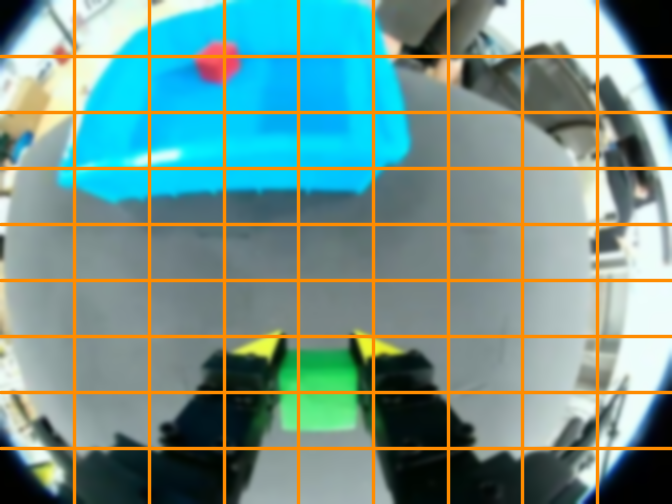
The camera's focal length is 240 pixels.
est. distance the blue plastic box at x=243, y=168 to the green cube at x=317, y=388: 11.3 cm
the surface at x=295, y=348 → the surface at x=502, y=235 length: 21.2 cm
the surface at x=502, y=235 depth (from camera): 18.9 cm
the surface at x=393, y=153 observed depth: 9.6 cm
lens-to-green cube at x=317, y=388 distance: 8.4 cm
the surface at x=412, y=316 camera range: 16.6 cm
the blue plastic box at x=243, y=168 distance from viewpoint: 11.3 cm
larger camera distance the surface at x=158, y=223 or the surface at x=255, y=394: the surface at x=158, y=223
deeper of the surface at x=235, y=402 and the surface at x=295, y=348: the surface at x=295, y=348
